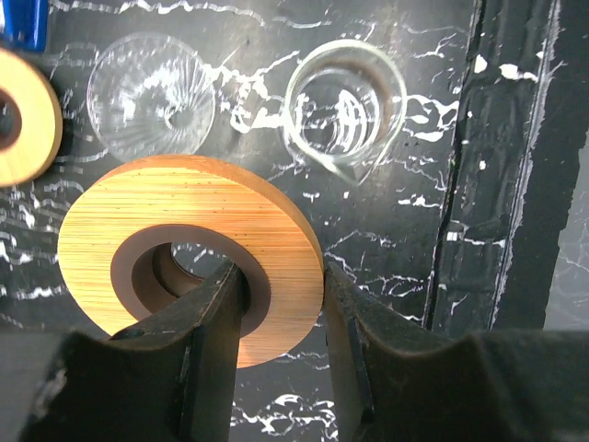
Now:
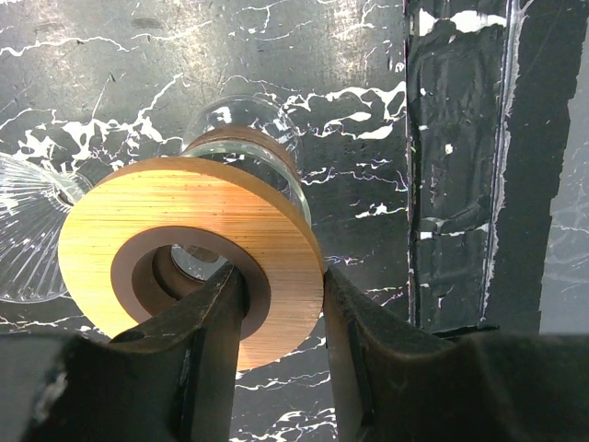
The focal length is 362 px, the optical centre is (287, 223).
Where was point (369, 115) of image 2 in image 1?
[427, 120]
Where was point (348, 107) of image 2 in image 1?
[412, 109]
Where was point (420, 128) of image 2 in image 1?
[462, 142]
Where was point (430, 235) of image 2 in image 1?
[455, 237]
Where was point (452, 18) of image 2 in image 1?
[500, 66]
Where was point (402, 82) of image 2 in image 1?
[456, 101]
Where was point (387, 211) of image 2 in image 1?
[425, 204]
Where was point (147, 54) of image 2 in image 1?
[279, 33]
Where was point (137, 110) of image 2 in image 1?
[257, 68]
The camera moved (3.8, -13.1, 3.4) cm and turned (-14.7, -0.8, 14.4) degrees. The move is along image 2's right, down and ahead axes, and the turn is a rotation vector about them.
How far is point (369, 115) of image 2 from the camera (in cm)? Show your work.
Match in image 1: (427, 120)
Lens distortion: small
Corrected for the turn = (427, 120) rotated by (14.7, 0.8, -14.4) degrees = (405, -30)
Disparity in y = -30 - 115 = -145 px
Pixels from centre = -30 - 223 = -253 px
Depth = (focal length * move down - pixels from centre * move ahead) / disparity = (362 * (-13.1) - (-253) * 3.4) / (-145) = (-4742.2 - (-860.2)) / (-145) = -3882 / (-145) = 26.8 cm
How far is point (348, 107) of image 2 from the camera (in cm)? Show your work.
Match in image 1: (412, 109)
Lens distortion: small
Corrected for the turn = (412, 109) rotated by (14.7, 0.8, -14.4) degrees = (386, -39)
Disparity in y = -39 - 107 = -146 px
Pixels from centre = -39 - 223 = -262 px
Depth = (focal length * move down - pixels from centre * move ahead) / disparity = (362 * (-13.1) - (-262) * 3.4) / (-146) = (-4742.2 - (-890.8)) / (-146) = -3851.4 / (-146) = 26.4 cm
